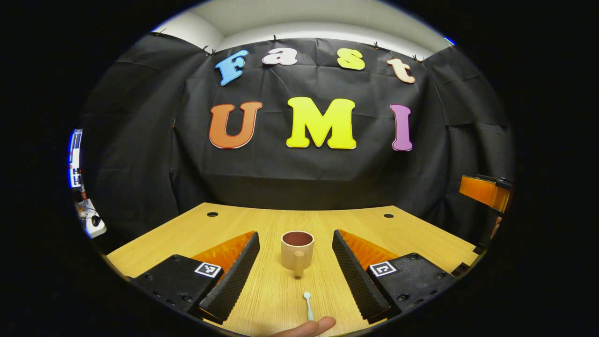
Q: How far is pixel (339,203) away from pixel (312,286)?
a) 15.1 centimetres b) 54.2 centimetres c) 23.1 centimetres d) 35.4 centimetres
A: b)
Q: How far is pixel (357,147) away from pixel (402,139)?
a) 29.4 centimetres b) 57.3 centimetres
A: a)
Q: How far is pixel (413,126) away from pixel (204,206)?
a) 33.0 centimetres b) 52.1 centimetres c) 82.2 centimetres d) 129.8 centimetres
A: d)
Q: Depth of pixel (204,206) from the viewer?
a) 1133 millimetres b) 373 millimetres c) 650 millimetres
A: c)
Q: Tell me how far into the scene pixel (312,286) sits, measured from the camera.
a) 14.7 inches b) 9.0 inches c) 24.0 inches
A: b)
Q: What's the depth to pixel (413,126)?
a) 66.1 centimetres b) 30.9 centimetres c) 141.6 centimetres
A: a)
